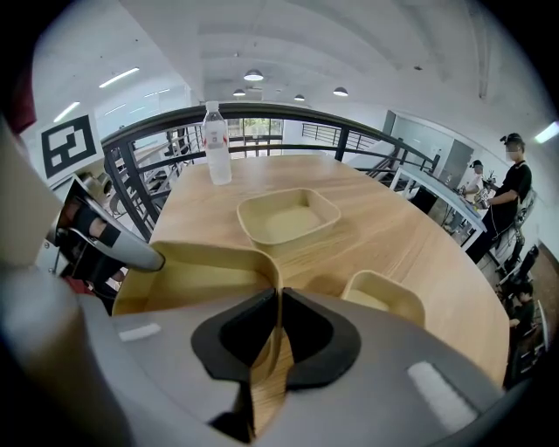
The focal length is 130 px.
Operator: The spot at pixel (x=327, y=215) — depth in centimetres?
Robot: 25
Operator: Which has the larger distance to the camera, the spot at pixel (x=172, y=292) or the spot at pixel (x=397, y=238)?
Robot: spot at pixel (x=397, y=238)
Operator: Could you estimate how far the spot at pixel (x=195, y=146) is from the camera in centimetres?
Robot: 280
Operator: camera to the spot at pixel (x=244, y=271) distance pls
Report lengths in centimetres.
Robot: 14
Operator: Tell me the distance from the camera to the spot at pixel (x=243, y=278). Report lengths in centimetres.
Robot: 14
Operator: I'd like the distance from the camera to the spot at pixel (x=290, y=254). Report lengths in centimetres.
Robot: 20
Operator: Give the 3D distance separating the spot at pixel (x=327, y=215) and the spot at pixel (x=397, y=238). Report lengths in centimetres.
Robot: 18
